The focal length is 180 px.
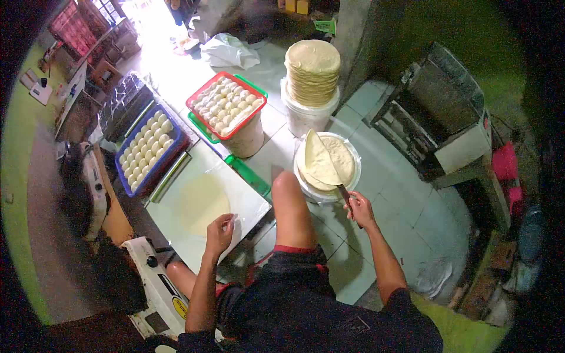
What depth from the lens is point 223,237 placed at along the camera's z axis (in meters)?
0.454

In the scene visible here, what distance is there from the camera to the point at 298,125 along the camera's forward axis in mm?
1008

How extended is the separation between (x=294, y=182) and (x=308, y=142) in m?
0.172

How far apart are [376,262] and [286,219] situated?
0.301 metres

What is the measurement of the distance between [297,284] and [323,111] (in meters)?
0.756

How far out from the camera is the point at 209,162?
63.6 centimetres

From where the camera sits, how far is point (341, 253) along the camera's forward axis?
3.185 feet

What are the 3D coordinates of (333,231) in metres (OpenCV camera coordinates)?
(0.329, 0.325, 1.002)

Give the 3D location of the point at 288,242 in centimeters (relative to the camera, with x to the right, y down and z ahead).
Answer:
(3.5, 20.3, 53.1)

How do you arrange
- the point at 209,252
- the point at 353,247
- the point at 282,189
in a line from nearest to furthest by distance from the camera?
1. the point at 209,252
2. the point at 282,189
3. the point at 353,247

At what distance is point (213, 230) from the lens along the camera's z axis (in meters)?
0.449

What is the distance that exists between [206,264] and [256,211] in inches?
9.91

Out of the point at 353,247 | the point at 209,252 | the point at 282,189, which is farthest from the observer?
the point at 353,247

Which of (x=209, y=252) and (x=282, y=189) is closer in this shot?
(x=209, y=252)

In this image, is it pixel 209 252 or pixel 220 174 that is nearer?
pixel 209 252

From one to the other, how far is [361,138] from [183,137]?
41.23 inches

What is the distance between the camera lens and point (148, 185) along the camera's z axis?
56.6 centimetres

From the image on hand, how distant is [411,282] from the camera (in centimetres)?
79.3

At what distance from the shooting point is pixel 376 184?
1.003 metres

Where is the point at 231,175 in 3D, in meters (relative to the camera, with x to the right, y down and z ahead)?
(-0.159, -0.004, 0.614)

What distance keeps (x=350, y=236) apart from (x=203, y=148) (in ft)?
3.064

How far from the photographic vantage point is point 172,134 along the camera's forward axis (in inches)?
23.70
